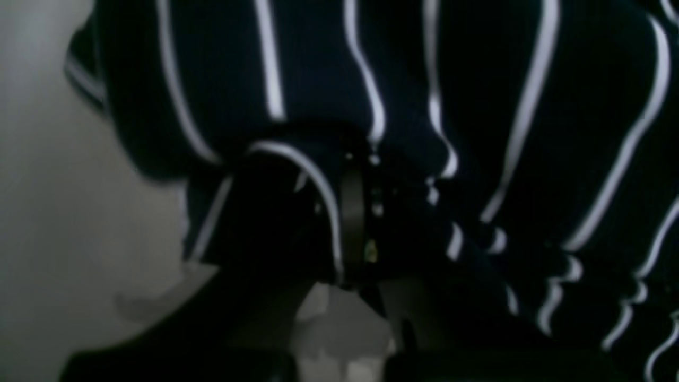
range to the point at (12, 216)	122 mm
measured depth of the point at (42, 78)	105 mm
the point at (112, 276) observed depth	120 mm
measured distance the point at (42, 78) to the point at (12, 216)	64 mm
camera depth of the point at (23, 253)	125 mm
